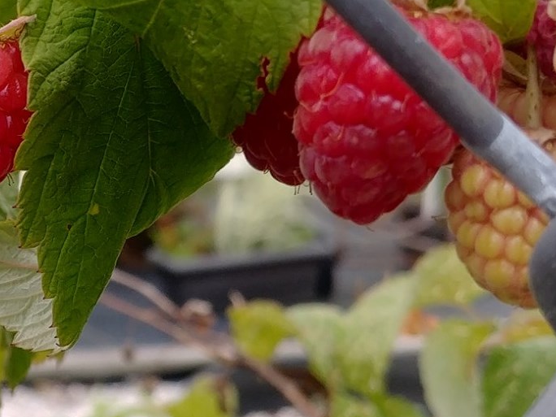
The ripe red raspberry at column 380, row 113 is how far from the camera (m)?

0.148 m, roughly.

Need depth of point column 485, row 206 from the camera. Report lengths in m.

Its depth is about 0.157 m.

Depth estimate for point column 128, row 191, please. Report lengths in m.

Its depth is about 0.158 m.

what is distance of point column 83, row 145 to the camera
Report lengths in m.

About 0.154 m.

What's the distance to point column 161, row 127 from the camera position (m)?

Roughly 0.159 m from the viewpoint.

